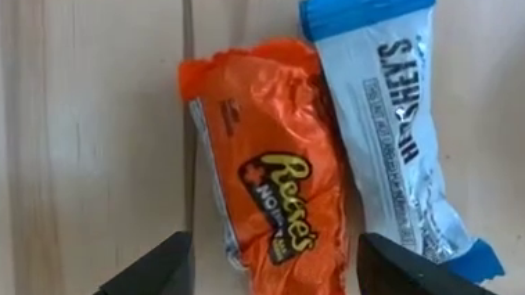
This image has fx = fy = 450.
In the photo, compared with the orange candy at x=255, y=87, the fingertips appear lower.
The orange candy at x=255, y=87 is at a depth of 4.1 in.
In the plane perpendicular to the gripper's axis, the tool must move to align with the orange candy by 0.3 in to the left and 1.5 in up.
